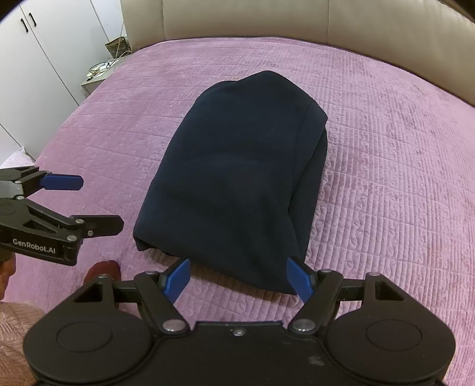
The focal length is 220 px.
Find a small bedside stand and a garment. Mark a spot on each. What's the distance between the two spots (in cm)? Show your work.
Small bedside stand: pixel (98, 77), depth ≈ 98.5 cm
Garment: pixel (237, 178), depth ≈ 26.7 cm
Gap across the image ≈ 118.3 cm
Depth gap = 98.5 - 26.7 = 71.8 cm
Distance = sqrt(gap across the image^2 + depth gap^2) = sqrt(118.3^2 + 71.8^2) = 138.4 cm
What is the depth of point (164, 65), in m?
0.632
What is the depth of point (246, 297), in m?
0.276
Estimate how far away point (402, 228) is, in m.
0.279
